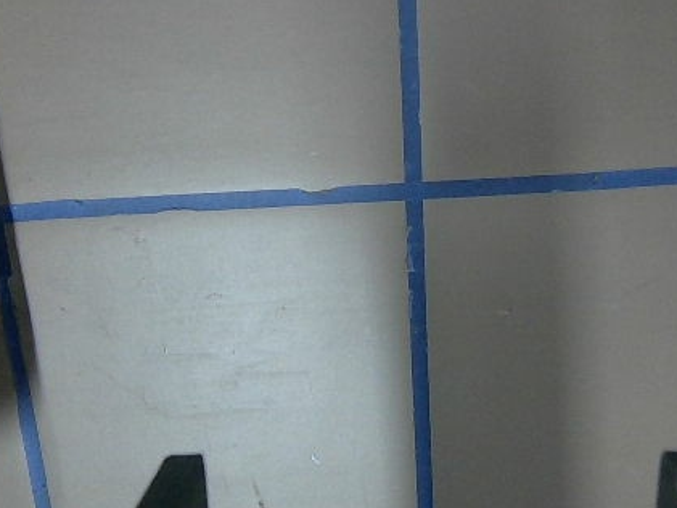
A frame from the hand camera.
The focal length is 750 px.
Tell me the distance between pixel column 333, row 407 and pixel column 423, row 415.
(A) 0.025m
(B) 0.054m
B
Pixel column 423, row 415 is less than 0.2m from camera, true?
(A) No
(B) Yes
A
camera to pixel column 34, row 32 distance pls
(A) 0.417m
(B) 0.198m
A
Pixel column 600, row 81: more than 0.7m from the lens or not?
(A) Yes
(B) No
B
